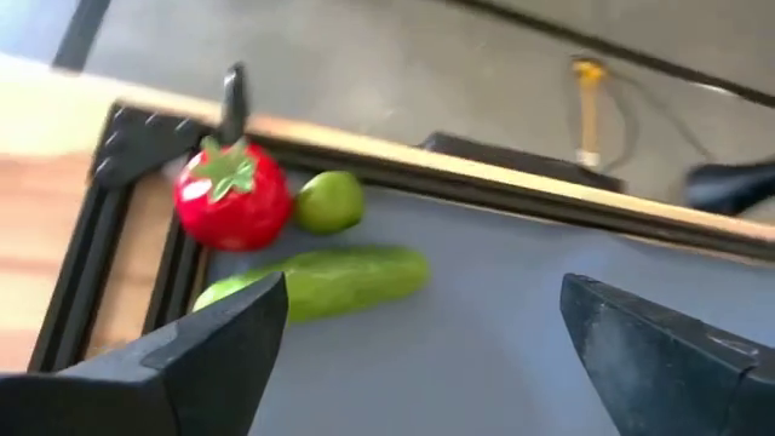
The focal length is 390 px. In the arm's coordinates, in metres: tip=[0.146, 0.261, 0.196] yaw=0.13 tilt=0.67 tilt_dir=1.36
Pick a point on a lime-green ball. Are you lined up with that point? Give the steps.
Lime-green ball: pixel (328, 201)
Going straight down, the gripper lands at: (341, 315)
Offset right in the image ≈ -0.013 m
Offset up in the image ≈ 0.077 m
Image right, in the arm's axes = (cos(yaw), sin(yaw)) = (cos(0.13), sin(0.13)) = (0.992, 0.130)
Image up, in the arm's axes = (-sin(yaw), cos(yaw)) = (-0.130, 0.992)
Move = offset right · image right + offset up · image up = -0.013 · (0.992, 0.130) + 0.077 · (-0.130, 0.992) = (-0.023, 0.075) m
Target = tip + move = (0.146, 0.261) + (-0.023, 0.075) = (0.123, 0.336) m
Distance to move = √((-0.023)² + 0.075²) = 0.078 m
Lined up (within 0.02 m)? 0.078 ≥ 0.02, so no
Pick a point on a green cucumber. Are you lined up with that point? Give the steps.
Green cucumber: pixel (317, 281)
Going straight down, the gripper lands at: (341, 315)
Offset right in the image ≈ -0.018 m
Offset up in the image ≈ 0.022 m
Image right, in the arm's axes = (cos(yaw), sin(yaw)) = (cos(0.13), sin(0.13)) = (0.992, 0.130)
Image up, in the arm's axes = (-sin(yaw), cos(yaw)) = (-0.130, 0.992)
Move = offset right · image right + offset up · image up = -0.018 · (0.992, 0.130) + 0.022 · (-0.130, 0.992) = (-0.021, 0.019) m
Target = tip + move = (0.146, 0.261) + (-0.021, 0.019) = (0.125, 0.280) m
Distance to move = √((-0.021)² + 0.019²) = 0.028 m
Lined up (within 0.02 m)? 0.028 ≥ 0.02, so no
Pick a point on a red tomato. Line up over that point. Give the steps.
Red tomato: pixel (233, 200)
Going straight down, the gripper lands at: (341, 315)
Offset right in the image ≈ -0.071 m
Offset up in the image ≈ 0.063 m
Image right, in the arm's axes = (cos(yaw), sin(yaw)) = (cos(0.13), sin(0.13)) = (0.992, 0.130)
Image up, in the arm's axes = (-sin(yaw), cos(yaw)) = (-0.130, 0.992)
Move = offset right · image right + offset up · image up = -0.071 · (0.992, 0.130) + 0.063 · (-0.130, 0.992) = (-0.079, 0.053) m
Target = tip + move = (0.146, 0.261) + (-0.079, 0.053) = (0.067, 0.314) m
Distance to move = √((-0.079)² + 0.053²) = 0.095 m
Lined up to begin with (within 0.02 m)? 0.095 ≥ 0.02, so no
